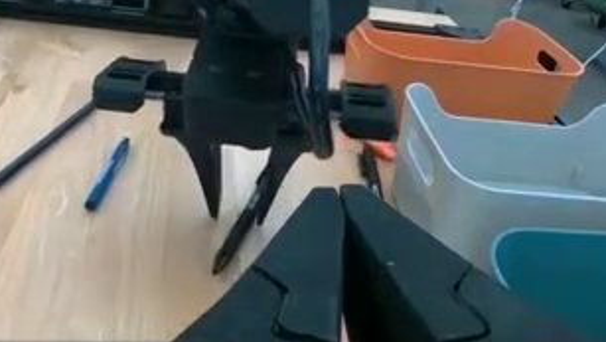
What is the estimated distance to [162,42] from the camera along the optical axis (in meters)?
0.655

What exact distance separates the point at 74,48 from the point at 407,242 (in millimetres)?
587

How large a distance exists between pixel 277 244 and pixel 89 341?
0.280 meters

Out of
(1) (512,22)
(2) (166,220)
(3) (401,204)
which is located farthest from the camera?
(1) (512,22)

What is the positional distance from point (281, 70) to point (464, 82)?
0.834 feet

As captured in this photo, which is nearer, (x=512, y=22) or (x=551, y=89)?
(x=551, y=89)

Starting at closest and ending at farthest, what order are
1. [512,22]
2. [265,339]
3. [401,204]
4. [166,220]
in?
[265,339]
[166,220]
[401,204]
[512,22]

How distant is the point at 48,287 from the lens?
0.355m

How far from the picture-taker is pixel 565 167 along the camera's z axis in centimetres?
52.8

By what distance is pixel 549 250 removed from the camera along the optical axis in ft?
1.138

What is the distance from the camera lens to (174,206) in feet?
1.426

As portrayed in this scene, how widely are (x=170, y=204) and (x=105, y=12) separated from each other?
0.308 m

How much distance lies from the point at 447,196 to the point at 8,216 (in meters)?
0.270

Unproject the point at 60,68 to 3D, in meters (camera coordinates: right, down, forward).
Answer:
(-0.222, -0.094, 0.566)

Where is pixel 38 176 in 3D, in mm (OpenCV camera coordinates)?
(-182, 4, 433)

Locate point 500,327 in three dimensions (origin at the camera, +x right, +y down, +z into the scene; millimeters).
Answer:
(19, 15, 63)

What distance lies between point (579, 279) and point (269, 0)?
0.746 ft

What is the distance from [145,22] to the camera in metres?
0.657

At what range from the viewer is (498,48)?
65.7cm

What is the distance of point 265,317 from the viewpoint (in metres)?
0.064

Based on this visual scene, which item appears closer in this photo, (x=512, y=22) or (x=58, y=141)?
(x=58, y=141)

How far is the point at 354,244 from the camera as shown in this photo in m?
0.087

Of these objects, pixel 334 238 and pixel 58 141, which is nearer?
pixel 334 238
